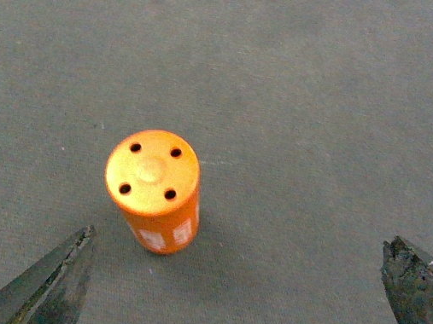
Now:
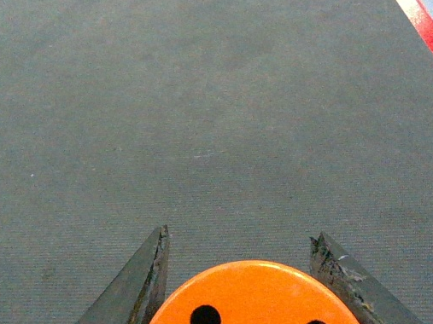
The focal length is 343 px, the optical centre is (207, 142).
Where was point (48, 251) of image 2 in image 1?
out of view
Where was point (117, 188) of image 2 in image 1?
[89, 184]
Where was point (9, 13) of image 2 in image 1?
out of view
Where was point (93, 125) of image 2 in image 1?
[72, 83]
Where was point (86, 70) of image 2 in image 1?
[77, 0]
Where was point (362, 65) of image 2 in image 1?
[428, 80]
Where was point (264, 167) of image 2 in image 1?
[286, 199]
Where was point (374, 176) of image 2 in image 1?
[424, 245]
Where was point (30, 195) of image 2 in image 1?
out of view
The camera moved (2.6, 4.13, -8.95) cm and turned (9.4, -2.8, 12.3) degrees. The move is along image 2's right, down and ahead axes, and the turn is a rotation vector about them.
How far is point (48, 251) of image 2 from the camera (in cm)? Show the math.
Same point in image 1: out of view, so can't triangulate
Depth by eye: about 28.9 cm
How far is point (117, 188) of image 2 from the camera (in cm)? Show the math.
Same point in image 1: (89, 184)
Lens distortion: small
With the camera's turn undone = (89, 184) rotated by (-9.4, 2.8, -12.3) degrees = (121, 265)
Shift in y = 265 - 188 = 77 px
Pixels from centre = 265 - 142 = 123 px
Depth = (focal length * move down - pixels from centre * move ahead) / shift = (343 * 4.13 - 123 * (-8.95)) / 77 = (1416.59 - (-1100.85)) / 77 = 2517.44 / 77 = 32.7 cm
